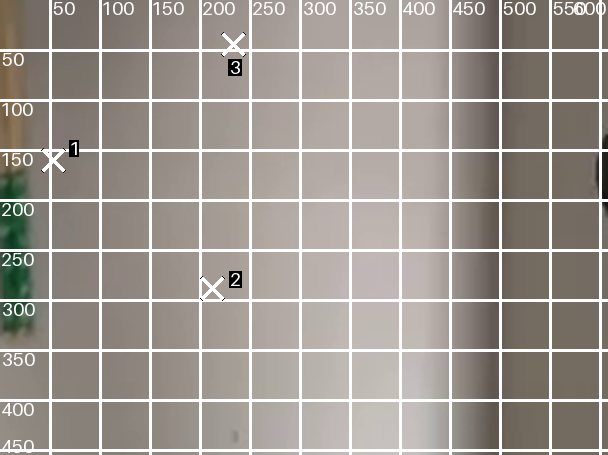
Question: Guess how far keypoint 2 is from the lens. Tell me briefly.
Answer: 45.0 cm or so.

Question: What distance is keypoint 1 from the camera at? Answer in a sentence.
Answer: I'd say 44.5 cm.

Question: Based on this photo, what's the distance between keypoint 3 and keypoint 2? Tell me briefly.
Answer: Around 11.1 cm.

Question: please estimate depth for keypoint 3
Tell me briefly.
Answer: Close to 45.2 cm.

